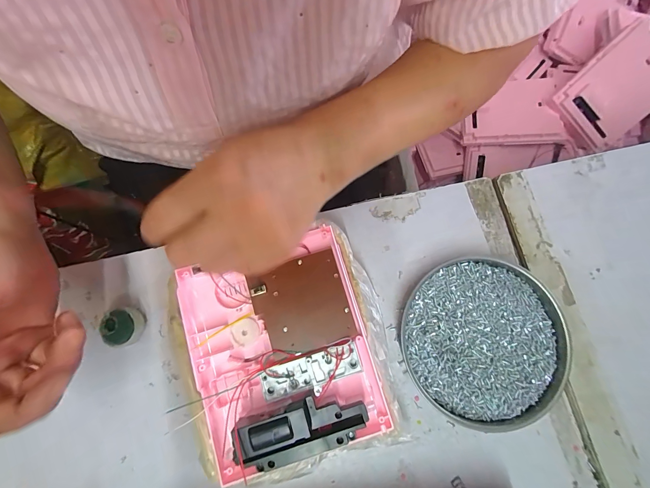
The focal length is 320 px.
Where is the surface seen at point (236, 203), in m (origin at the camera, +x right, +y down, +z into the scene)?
(-0.047, -0.022, 0.170)

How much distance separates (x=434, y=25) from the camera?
23.9 centimetres

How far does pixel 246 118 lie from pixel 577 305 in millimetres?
322

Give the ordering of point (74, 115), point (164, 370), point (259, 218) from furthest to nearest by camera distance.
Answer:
point (164, 370)
point (74, 115)
point (259, 218)

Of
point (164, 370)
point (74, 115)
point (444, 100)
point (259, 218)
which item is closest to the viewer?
point (259, 218)

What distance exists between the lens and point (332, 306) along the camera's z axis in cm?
25.5

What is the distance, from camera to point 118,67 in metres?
0.186

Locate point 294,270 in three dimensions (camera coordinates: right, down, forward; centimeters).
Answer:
(-2.5, 2.1, 26.1)

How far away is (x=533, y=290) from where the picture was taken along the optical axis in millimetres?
277

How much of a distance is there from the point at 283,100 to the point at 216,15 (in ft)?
0.200

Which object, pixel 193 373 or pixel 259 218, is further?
pixel 193 373

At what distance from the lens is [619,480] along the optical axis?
0.835 feet

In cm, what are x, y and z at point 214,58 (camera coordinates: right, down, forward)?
(-6.7, -11.2, 19.2)

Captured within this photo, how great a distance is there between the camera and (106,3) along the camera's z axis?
6.31 inches

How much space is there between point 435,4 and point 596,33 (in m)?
0.571

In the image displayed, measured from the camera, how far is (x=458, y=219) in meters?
0.310

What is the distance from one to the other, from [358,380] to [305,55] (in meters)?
0.236

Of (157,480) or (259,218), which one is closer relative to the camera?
(259,218)

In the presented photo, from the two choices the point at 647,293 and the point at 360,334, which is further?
the point at 647,293

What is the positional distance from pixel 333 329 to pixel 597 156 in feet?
1.005

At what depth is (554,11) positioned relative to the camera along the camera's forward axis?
0.228 meters

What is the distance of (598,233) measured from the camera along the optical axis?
11.58 inches

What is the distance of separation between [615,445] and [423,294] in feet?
0.632
